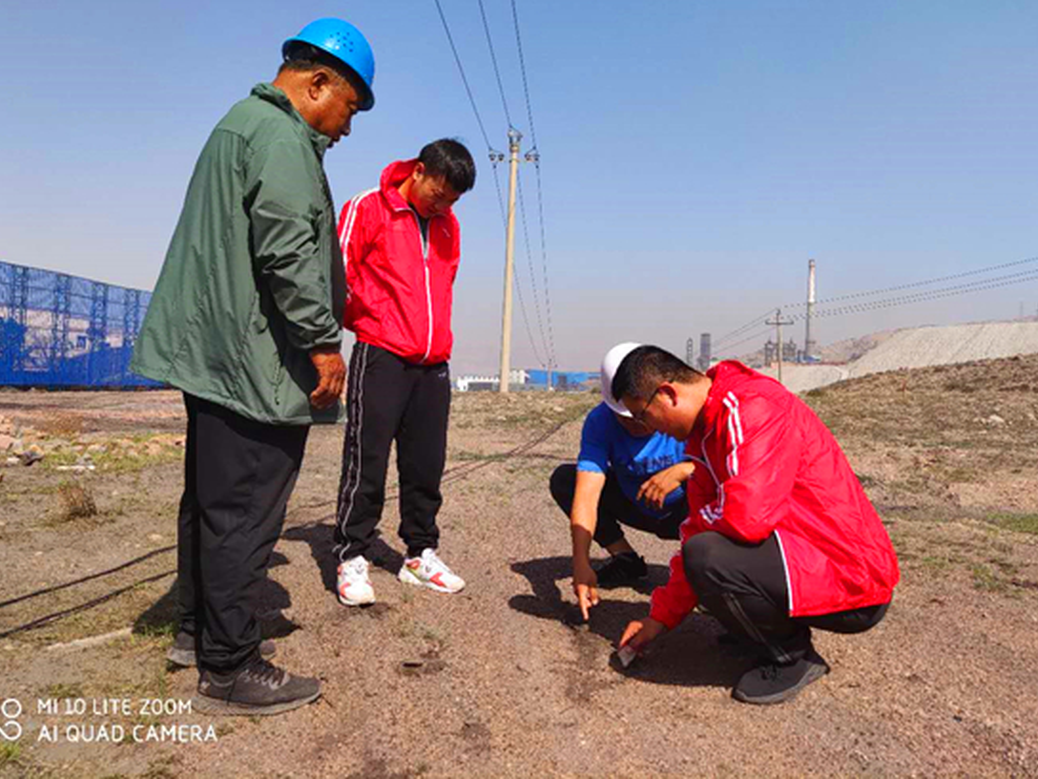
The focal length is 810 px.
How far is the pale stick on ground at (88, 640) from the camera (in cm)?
278.9
